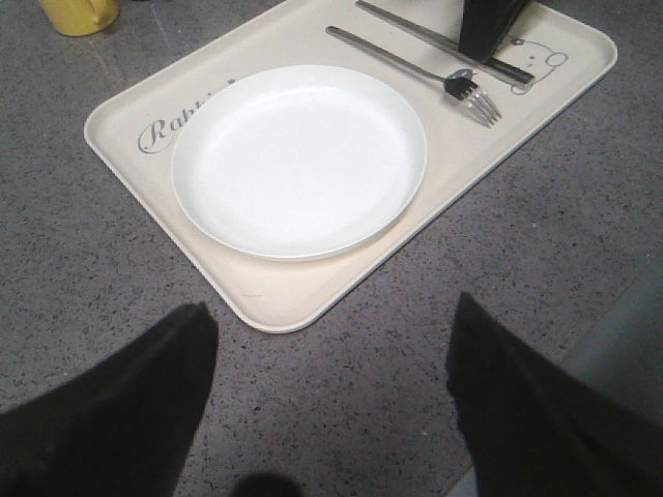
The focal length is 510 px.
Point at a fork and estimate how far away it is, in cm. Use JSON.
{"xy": [457, 83], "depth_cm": 39.8}
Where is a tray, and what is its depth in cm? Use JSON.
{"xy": [277, 297], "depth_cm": 32.1}
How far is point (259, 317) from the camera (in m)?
0.31
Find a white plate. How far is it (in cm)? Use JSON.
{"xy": [300, 161], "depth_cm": 38.1}
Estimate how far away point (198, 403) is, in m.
0.11
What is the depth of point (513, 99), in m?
0.41
